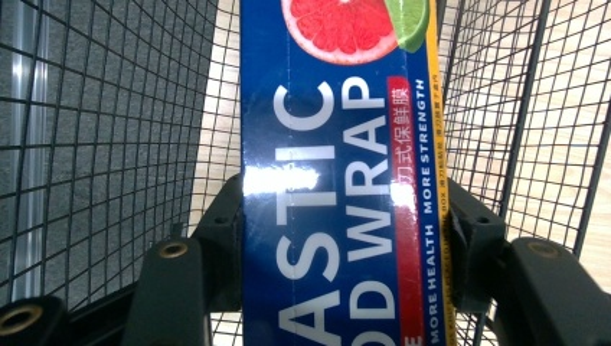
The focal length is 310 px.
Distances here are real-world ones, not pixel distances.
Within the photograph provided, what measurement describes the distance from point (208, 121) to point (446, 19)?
23.7 centimetres

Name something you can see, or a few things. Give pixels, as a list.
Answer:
- plastic wrap box [339, 179]

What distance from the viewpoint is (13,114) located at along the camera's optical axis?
82.0cm

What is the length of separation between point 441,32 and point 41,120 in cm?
96.7

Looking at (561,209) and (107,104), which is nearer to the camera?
(561,209)

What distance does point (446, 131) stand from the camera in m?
0.296

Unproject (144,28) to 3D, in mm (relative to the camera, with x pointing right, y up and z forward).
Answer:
(-386, 348, 745)

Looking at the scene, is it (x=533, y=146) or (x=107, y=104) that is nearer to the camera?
(x=533, y=146)

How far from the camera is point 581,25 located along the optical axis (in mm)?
290

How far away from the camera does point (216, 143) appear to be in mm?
285

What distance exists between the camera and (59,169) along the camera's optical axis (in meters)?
0.863

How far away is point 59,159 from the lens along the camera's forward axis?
0.861 m

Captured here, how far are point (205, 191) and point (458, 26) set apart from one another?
0.911ft

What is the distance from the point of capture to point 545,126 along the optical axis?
0.981 feet

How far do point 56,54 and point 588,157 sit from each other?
43.75 inches

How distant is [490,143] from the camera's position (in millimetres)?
295

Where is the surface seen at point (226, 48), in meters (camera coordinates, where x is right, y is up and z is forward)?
(-0.069, 0.110, 0.274)

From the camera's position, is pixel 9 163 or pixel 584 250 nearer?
pixel 584 250
